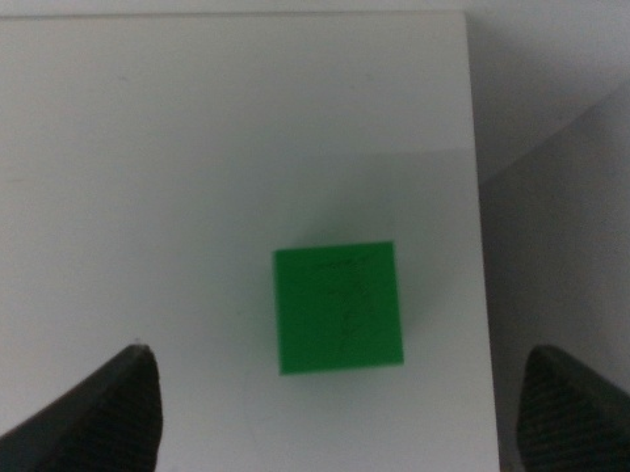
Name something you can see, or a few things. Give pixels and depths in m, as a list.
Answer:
- green cube (336,308): 0.235 m

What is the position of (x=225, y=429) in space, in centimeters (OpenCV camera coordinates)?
(-4.2, 9.1, 28.0)

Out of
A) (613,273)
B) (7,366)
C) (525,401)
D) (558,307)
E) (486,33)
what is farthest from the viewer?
(558,307)

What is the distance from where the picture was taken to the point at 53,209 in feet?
0.95

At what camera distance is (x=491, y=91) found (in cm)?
41.9

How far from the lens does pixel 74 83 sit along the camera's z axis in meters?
0.30

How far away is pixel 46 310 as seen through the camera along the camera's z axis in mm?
284

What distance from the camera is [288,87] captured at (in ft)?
1.01

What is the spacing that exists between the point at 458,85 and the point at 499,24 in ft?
0.18

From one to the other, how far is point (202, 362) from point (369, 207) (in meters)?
0.11

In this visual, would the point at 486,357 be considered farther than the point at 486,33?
No

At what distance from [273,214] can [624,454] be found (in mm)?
226

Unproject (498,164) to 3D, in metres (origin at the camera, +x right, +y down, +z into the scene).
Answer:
(0.176, -0.069, 0.573)

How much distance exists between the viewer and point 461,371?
0.950 ft

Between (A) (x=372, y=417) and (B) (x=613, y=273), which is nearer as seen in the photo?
(A) (x=372, y=417)

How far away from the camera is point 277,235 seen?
0.29 meters

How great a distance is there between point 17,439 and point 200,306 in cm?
20.9

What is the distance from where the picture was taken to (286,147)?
0.30 meters
